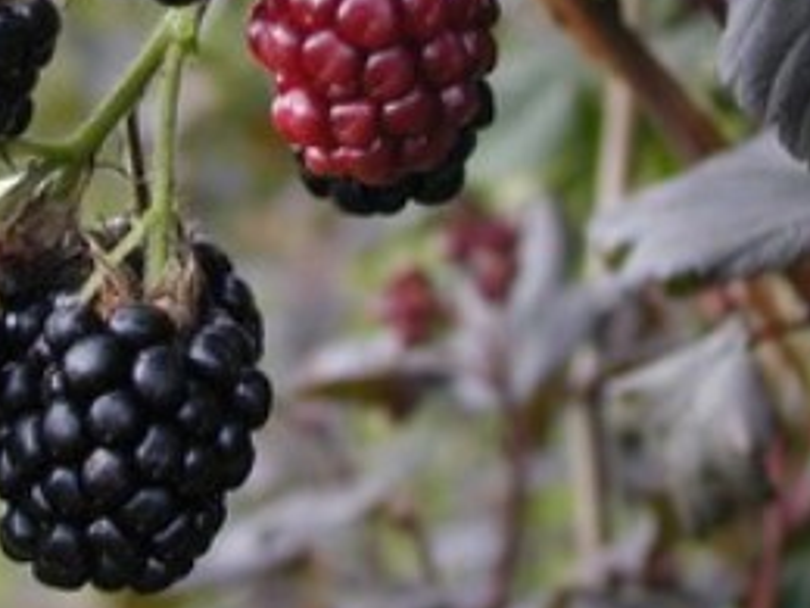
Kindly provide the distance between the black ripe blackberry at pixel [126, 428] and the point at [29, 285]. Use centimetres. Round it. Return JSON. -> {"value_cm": 2}
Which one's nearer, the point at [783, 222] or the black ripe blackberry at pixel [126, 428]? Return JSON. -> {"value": "black ripe blackberry at pixel [126, 428]"}
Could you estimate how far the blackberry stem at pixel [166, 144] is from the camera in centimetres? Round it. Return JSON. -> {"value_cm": 25}
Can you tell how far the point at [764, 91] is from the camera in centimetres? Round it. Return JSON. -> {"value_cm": 26}
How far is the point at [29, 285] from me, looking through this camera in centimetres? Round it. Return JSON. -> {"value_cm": 26}
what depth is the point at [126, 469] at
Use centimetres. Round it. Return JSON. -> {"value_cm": 24}
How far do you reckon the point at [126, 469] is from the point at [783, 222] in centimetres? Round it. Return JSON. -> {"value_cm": 10}
